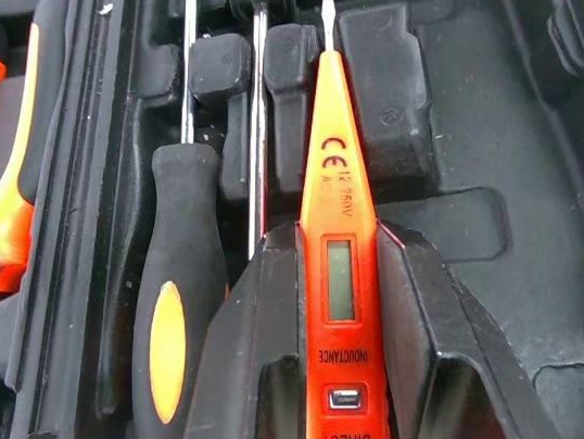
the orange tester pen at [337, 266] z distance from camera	91 mm
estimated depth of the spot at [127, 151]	121 mm
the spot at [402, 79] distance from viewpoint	106 mm
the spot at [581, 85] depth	99 mm
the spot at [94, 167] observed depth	116 mm
